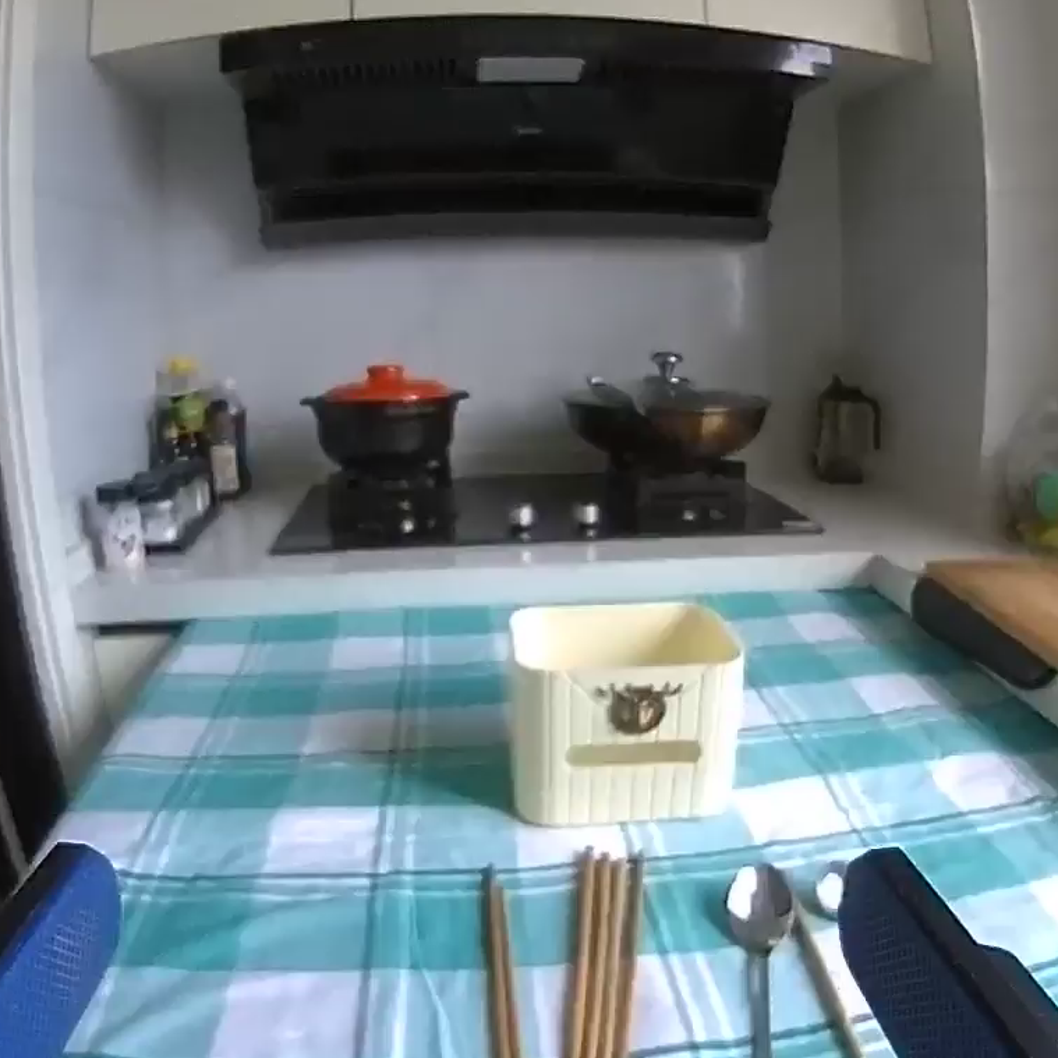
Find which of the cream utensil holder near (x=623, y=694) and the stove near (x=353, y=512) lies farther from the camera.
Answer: stove
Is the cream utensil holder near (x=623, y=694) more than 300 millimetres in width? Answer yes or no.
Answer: No.
